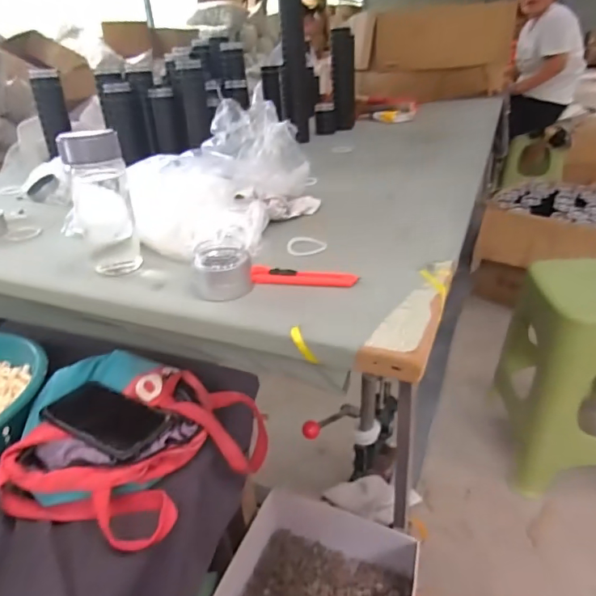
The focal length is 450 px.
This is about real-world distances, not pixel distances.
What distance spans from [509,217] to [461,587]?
1.16m

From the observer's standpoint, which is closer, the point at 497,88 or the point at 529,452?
the point at 529,452

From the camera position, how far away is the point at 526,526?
0.97m

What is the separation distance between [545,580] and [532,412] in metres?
0.32

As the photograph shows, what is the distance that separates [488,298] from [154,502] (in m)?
1.61

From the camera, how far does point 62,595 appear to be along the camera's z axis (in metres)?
0.42

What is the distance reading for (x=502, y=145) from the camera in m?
2.09

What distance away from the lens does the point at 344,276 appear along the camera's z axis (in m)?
0.54

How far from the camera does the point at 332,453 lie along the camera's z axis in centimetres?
117.1

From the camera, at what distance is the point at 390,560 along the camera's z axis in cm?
81.6

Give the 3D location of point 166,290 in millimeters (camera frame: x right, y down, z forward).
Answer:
(-162, -9, 553)

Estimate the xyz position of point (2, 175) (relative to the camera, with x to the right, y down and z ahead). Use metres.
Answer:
(-1.276, -0.529, 1.919)

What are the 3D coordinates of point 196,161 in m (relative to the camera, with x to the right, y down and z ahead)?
(-0.150, -0.204, 0.664)

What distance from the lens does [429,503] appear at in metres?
1.03

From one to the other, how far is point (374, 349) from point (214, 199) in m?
0.34

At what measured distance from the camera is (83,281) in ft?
1.98

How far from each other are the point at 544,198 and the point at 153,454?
1.64 m

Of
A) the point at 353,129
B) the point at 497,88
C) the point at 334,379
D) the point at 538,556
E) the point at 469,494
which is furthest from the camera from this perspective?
the point at 497,88

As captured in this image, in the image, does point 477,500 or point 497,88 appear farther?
point 497,88

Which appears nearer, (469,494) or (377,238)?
(377,238)

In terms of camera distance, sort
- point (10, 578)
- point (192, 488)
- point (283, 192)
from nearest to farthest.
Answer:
point (10, 578)
point (192, 488)
point (283, 192)

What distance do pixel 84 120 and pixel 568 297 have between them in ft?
6.97

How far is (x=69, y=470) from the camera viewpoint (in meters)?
0.48
